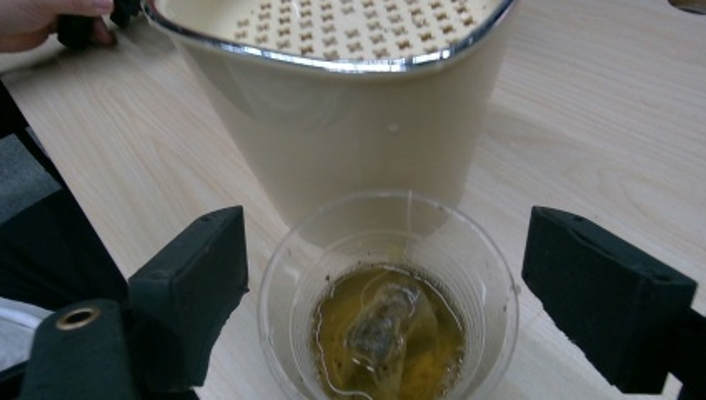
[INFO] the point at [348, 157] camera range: 0.140 m
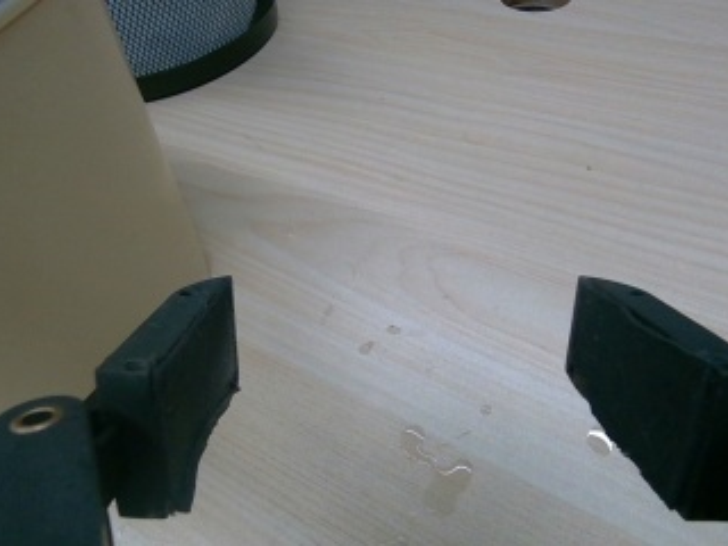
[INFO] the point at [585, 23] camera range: 0.320 m
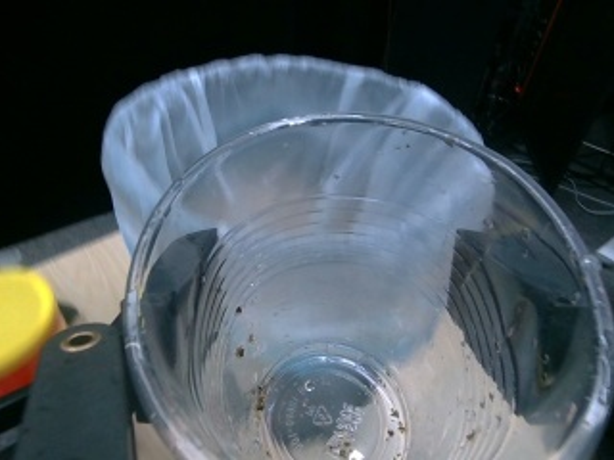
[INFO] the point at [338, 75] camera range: 0.352 m
